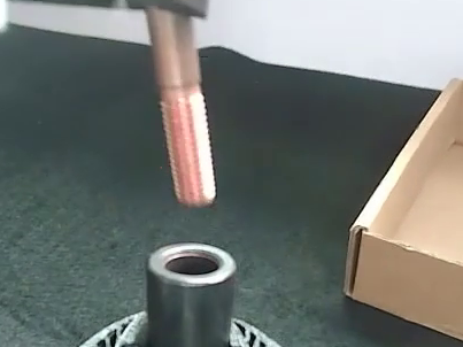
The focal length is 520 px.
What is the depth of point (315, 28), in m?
0.413
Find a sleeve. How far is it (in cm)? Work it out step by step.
Pixel: (191, 326)
Endpoints: (148, 328), (229, 334)
Span in pixels = √((229 - 148)² + (334 - 328)²) = 81 px
Real span ≈ 1.8 cm
Depth = focal length × real span / span in pixels = 520 × 1.8 / 81 = 11.6 cm
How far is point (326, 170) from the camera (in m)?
0.325
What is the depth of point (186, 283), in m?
0.105
